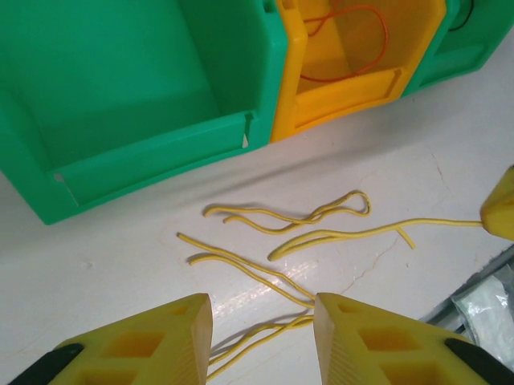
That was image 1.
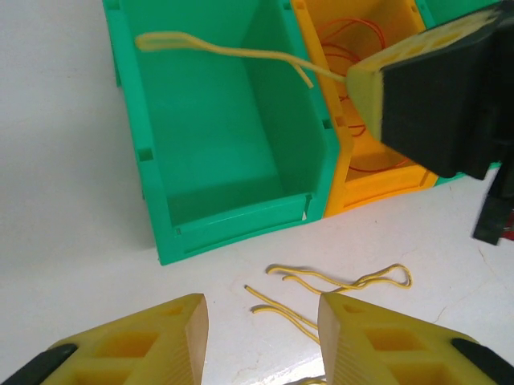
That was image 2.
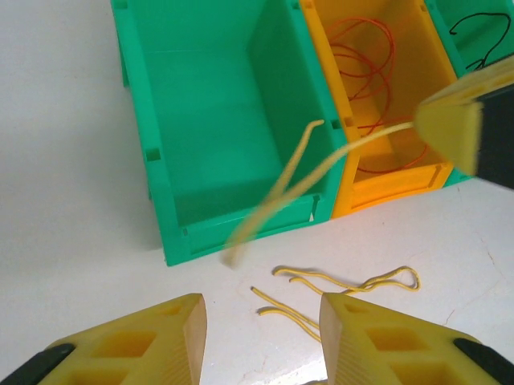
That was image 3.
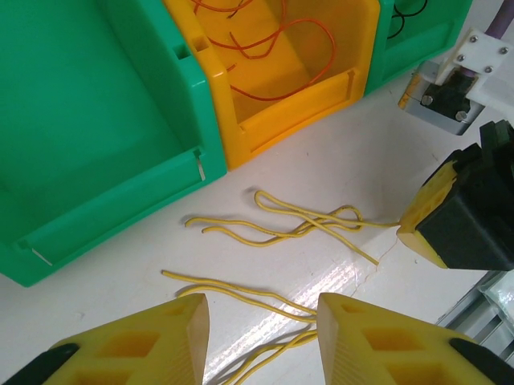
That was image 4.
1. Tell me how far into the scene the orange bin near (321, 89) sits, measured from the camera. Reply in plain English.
Approximately 20.1 centimeters.
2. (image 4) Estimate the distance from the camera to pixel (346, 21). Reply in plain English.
Close to 20.1 centimeters.
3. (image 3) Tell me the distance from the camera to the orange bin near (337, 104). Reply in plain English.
Depth: 20.1 centimeters.
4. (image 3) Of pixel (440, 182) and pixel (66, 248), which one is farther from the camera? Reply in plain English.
Farther: pixel (440, 182)
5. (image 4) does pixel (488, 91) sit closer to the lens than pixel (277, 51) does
Yes
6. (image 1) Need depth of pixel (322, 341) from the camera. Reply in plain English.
Estimated at 8.3 centimeters.
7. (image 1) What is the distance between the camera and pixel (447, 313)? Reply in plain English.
Somewhere near 30.9 centimeters.
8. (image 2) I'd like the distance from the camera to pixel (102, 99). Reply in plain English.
Around 23.6 centimeters.
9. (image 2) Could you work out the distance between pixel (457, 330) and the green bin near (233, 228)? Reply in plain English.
It's about 24.8 centimeters.
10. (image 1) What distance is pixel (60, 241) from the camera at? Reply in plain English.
16.5 centimeters or so.
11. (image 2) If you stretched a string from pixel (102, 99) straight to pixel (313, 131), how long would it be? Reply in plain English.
roughly 15.9 centimeters
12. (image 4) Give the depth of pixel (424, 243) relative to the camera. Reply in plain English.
Maybe 20.7 centimeters.
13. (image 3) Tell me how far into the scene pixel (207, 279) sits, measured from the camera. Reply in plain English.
Maybe 22.8 centimeters.
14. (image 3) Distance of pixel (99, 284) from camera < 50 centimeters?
Yes
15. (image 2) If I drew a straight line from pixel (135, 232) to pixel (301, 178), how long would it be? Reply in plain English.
I'd say 12.4 centimeters.
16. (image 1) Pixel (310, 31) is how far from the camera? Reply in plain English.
It's 23.8 centimeters away.
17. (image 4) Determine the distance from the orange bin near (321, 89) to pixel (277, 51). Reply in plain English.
approx 7.0 centimeters
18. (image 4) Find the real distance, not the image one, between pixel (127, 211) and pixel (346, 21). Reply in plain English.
Estimated: 17.7 centimeters.
